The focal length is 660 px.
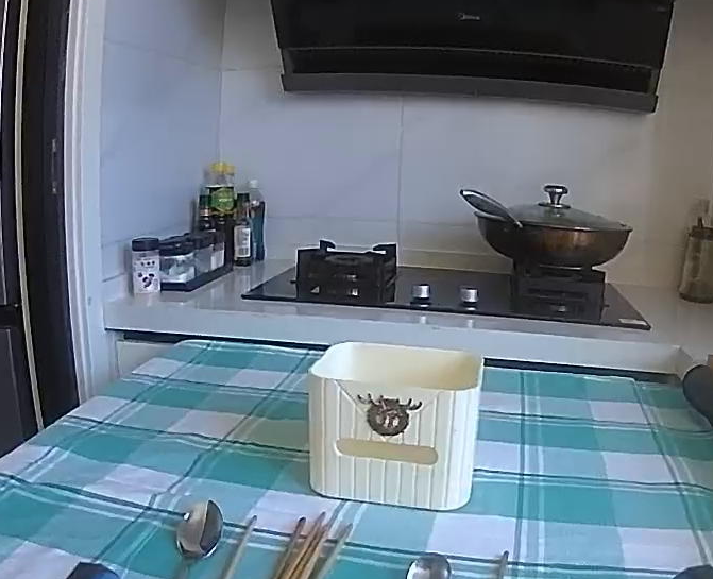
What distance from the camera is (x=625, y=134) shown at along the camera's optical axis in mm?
1471

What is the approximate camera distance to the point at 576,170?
4.958ft

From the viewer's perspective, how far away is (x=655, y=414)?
2.743ft

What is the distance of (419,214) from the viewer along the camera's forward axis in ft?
5.27

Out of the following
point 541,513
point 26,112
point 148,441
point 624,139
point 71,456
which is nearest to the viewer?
point 541,513

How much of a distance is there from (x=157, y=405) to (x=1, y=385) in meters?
0.57

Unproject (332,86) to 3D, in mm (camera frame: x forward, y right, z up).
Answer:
(1508, -61, 485)

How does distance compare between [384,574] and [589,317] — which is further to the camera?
[589,317]

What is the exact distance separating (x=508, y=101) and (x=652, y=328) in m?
0.70

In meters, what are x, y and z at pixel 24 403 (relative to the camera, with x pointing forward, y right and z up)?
(1.183, -0.672, -0.210)

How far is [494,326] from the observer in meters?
1.07

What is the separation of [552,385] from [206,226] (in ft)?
2.99

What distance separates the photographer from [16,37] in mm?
1047

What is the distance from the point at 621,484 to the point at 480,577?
0.24 meters

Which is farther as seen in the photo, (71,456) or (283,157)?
(283,157)

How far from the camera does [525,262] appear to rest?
4.102 ft

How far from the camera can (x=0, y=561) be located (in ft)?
1.54
